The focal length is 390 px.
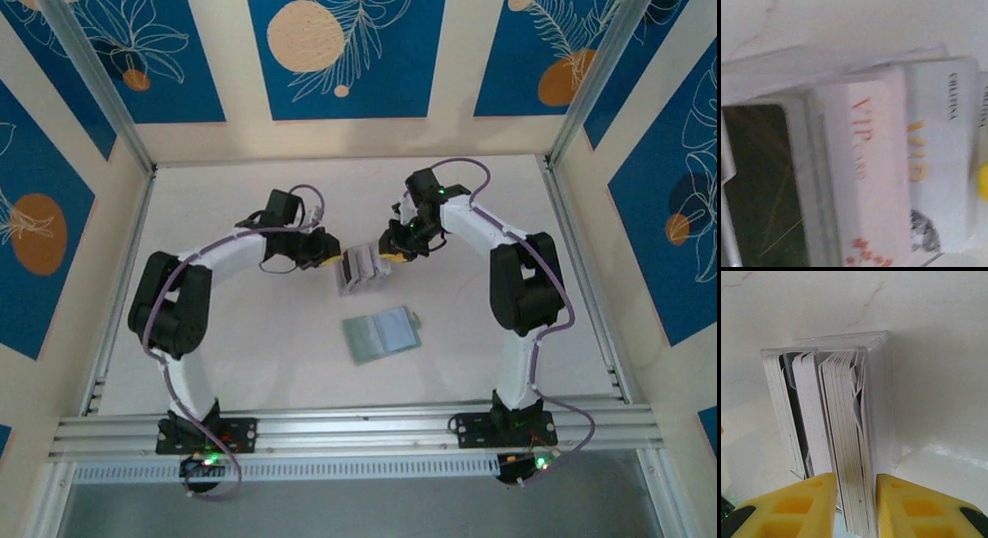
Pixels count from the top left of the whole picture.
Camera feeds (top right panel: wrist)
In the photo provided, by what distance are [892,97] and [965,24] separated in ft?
0.671

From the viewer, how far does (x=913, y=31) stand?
10.33 inches

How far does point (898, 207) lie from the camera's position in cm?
15.8

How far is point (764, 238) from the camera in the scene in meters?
0.128

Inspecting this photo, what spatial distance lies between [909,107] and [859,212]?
45mm

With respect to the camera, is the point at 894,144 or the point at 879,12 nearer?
the point at 894,144

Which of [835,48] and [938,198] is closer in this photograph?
[938,198]

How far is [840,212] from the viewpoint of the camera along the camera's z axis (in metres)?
0.147

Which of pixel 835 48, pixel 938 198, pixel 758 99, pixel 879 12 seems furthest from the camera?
pixel 879 12

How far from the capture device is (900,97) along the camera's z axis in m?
0.145

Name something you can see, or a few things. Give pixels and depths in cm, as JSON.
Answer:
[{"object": "fanned credit cards", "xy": [863, 177], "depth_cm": 14.8}]

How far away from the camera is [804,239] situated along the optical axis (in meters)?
0.131

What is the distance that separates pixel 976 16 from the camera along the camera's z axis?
332 millimetres

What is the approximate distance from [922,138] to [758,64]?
73 millimetres

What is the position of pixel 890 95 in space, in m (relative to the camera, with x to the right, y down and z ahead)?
(0.013, -0.014, 0.143)

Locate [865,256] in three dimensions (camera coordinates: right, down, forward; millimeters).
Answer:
(5, 49, 156)

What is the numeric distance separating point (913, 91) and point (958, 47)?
0.600 ft

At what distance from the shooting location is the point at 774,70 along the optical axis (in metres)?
0.149
